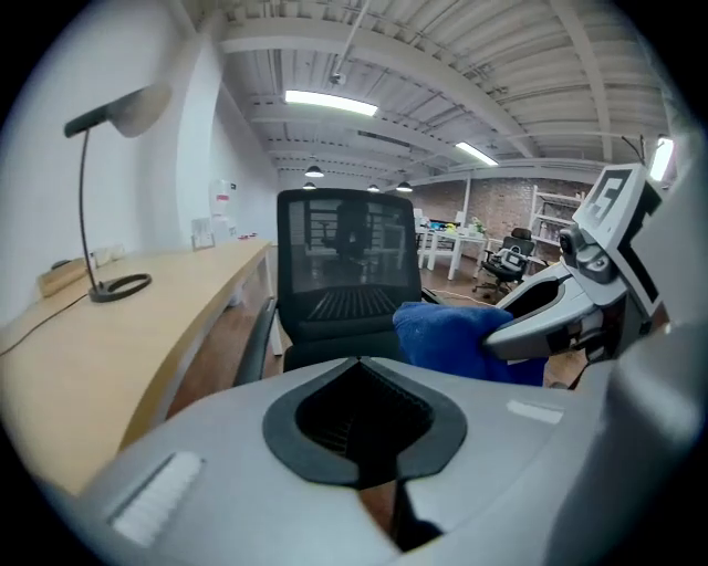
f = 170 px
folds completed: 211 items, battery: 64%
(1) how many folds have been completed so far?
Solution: 211 items have been folded so far.
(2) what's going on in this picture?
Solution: a robot gripper's wrist camera looks out over an office with a long wooden desk, a black mesh chair, and another gripper holding something blue.
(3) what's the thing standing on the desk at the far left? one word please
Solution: lamp
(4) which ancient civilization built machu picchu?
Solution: machu picchu was built by the inca.
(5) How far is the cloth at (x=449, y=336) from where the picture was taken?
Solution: 14 cm
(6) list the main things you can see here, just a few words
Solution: desk, lamp, office chairs, blue fabric, robot grippers, ceiling lights, shelves
